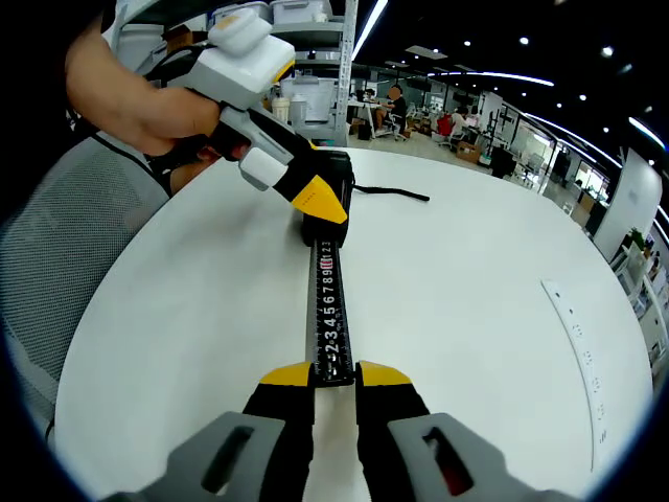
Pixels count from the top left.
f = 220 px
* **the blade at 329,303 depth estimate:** 156 millimeters.
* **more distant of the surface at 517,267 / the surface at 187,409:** The surface at 517,267.
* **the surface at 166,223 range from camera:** 242 millimeters.
